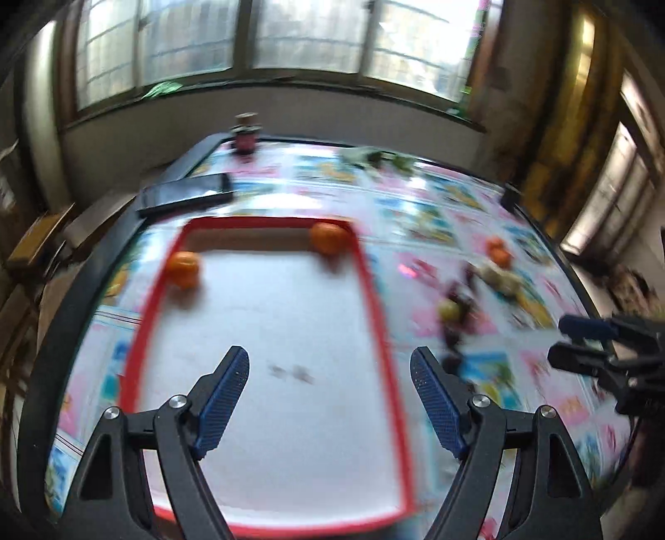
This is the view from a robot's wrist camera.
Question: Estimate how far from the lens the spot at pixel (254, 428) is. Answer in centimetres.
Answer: 15.9 cm

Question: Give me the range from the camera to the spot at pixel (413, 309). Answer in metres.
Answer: 0.262 m

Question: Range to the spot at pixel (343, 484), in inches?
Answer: 5.5 in

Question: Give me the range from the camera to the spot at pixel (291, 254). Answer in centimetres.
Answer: 28.5 cm

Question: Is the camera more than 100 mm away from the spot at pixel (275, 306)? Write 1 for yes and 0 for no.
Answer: 1

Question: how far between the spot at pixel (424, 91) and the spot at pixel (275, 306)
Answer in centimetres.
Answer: 146.3 cm

